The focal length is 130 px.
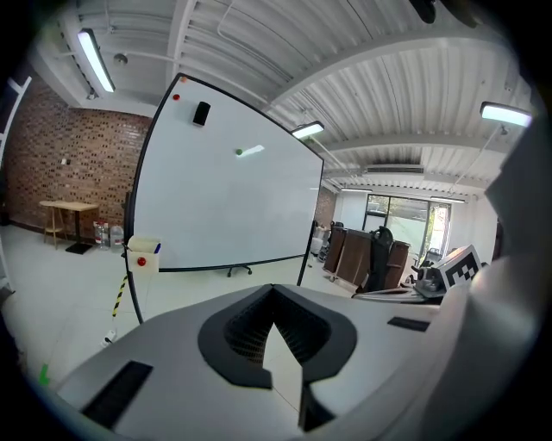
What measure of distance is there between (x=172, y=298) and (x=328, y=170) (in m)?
5.341

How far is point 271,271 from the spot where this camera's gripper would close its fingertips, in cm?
264.3

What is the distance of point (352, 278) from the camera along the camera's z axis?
2.137 m

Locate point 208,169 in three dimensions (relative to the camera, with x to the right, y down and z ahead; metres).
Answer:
(-0.308, -0.227, 0.546)

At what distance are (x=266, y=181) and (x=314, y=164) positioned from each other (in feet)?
1.844

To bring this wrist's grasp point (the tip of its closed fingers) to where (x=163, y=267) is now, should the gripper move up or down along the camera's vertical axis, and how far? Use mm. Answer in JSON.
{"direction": "down", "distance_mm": 173}

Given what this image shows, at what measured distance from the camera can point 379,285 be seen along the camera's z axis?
3.747ft

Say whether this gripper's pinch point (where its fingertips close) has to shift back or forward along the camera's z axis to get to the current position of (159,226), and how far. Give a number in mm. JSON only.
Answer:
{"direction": "forward", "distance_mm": 335}

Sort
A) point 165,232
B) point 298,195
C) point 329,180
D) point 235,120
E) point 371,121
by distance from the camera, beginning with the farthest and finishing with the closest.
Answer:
point 329,180
point 371,121
point 298,195
point 235,120
point 165,232

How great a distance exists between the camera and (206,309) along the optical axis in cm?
6.1

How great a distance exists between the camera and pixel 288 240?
1.006 m

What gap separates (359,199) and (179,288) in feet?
19.778

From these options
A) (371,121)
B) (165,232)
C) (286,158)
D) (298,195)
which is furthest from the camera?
(371,121)

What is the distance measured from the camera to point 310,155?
1033 mm

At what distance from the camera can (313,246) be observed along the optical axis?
3815 millimetres

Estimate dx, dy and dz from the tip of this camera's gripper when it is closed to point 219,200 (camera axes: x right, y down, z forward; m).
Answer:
(-0.279, -0.141, 0.499)

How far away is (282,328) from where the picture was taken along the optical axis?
0.085 meters

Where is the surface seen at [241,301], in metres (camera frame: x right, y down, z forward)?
(-0.021, 0.055, 0.075)

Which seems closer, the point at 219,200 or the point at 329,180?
the point at 219,200

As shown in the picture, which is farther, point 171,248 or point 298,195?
point 298,195

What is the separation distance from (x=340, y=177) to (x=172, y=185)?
196.32 inches

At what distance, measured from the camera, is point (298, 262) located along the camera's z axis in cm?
331.4

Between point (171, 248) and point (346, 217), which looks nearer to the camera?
point (171, 248)

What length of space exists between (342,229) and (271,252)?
80.41 inches

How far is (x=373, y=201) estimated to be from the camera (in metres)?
4.598

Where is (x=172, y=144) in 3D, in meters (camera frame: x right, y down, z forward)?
(-0.431, -0.311, 0.420)

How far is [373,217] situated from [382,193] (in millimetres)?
1048
